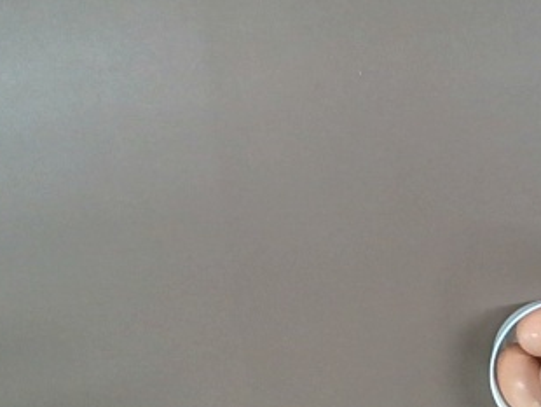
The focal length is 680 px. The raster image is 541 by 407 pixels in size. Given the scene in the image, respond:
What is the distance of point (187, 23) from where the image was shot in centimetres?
56.5

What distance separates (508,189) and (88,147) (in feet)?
1.164

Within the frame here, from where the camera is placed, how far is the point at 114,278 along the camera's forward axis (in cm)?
59.9

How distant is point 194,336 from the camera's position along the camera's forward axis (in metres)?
0.595

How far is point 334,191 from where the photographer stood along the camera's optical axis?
1.854ft

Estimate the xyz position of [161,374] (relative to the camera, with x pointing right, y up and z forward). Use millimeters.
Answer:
(-94, -150, 603)

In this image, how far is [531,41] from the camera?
53.1 cm

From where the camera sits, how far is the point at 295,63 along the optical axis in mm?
558

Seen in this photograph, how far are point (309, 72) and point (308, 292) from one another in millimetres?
185

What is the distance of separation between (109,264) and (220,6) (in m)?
0.238

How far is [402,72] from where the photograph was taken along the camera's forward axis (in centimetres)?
54.7

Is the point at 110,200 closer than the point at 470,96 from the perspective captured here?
No

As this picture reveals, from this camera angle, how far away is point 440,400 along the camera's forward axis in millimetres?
573

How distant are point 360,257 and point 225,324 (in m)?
0.130

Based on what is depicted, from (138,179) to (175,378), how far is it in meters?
0.177

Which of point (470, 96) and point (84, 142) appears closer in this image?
point (470, 96)

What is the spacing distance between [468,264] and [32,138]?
1.260ft

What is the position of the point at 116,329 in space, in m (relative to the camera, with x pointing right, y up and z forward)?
(-0.133, -0.110, 0.604)

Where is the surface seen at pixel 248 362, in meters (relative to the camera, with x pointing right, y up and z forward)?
(-0.018, -0.138, 0.591)

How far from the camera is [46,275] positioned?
606 millimetres

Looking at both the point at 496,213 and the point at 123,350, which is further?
the point at 123,350
